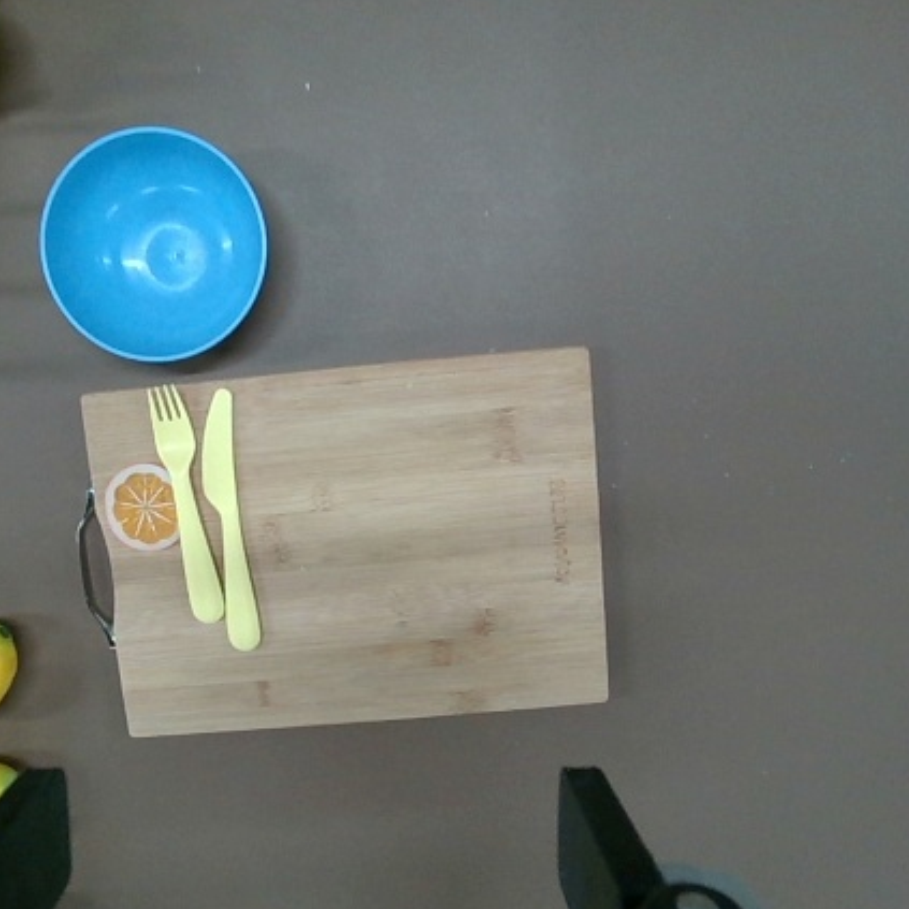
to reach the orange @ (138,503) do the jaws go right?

nope

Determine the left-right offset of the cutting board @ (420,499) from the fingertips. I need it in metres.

right: 0.043 metres

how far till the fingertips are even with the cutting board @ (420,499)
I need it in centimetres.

~37.8 centimetres

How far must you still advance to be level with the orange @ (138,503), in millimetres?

~380 millimetres

